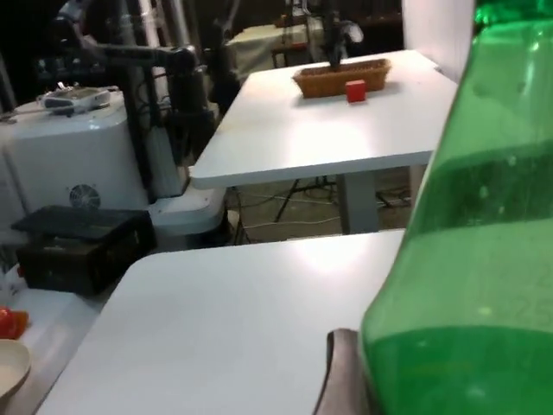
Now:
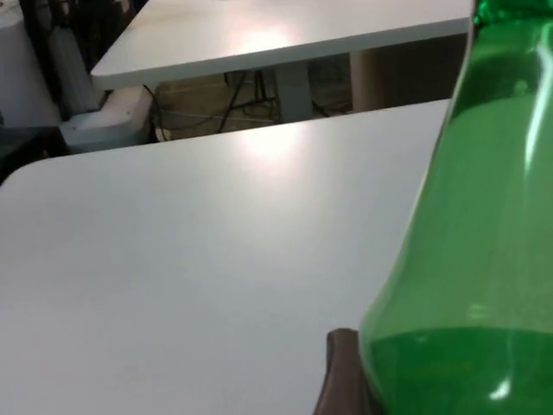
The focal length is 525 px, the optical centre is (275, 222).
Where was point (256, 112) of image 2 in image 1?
[316, 195]
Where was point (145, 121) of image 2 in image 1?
[221, 207]
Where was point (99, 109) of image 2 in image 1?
[181, 194]
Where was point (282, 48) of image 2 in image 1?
[352, 160]
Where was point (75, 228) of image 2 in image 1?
[189, 318]
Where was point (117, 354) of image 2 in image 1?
out of view
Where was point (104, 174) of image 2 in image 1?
[208, 271]
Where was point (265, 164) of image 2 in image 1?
[340, 271]
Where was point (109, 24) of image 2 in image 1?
[200, 128]
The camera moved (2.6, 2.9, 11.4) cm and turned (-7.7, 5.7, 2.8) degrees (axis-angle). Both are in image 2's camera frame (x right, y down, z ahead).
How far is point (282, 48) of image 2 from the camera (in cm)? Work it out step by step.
In image 1: (352, 160)
Lens distortion: small
With the camera's turn undone = (352, 160) rotated by (7.7, -5.7, -2.8) degrees = (296, 85)
Disparity in y = 85 - 48 = 37 px
Pixels from centre = 85 - 222 = -137 px
Depth = (focal length × move down - pixels from centre × move ahead) / disparity = (525 × 2.9 - (-137) × 11.4) / 37 = (1522.5 - (-1561.8)) / 37 = 3084.3 / 37 = 83.4 cm
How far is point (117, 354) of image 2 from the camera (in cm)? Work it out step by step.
In image 1: out of view, so can't triangulate
Depth by eye ≈ 32.7 cm
